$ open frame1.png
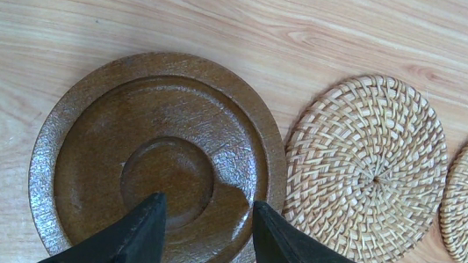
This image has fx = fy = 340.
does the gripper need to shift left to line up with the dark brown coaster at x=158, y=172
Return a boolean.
True

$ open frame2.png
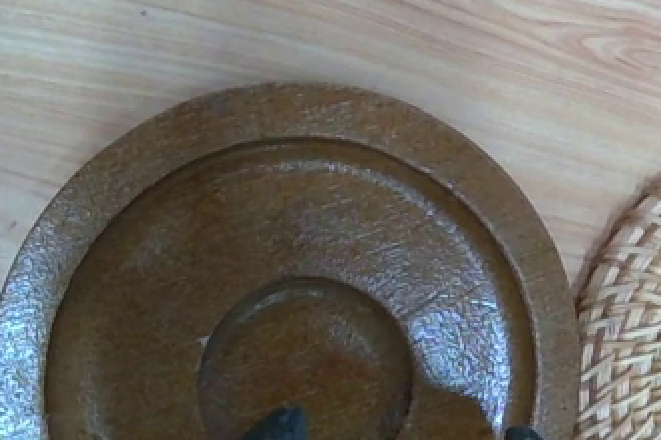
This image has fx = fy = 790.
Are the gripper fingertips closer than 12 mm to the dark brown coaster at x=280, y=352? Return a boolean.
False

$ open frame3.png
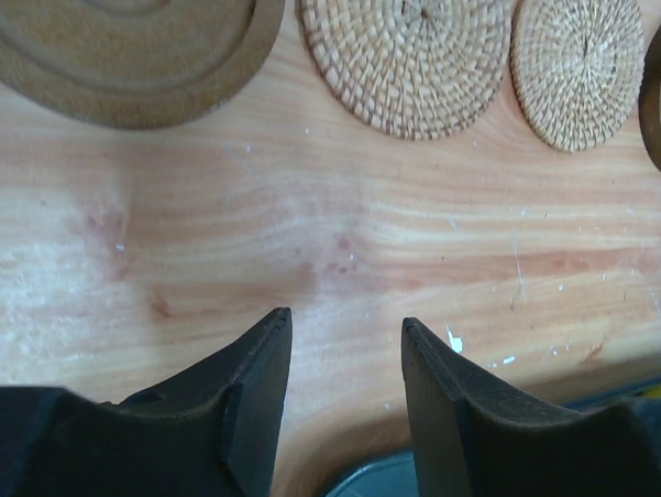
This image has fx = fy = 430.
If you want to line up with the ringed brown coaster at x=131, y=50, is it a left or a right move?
left

